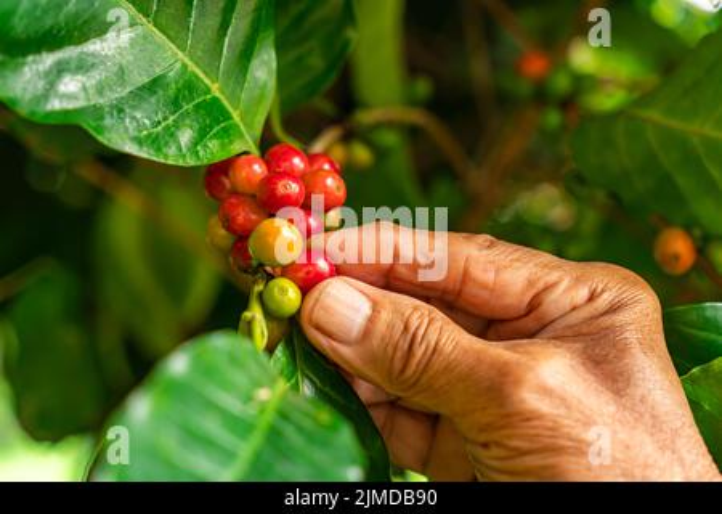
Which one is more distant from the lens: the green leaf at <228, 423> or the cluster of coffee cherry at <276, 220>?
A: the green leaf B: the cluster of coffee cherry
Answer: B
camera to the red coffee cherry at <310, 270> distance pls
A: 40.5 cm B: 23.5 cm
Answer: A
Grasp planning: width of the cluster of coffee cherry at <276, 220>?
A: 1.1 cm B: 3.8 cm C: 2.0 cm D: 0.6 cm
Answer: B
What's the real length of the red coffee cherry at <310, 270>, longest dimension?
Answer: 1.4 cm
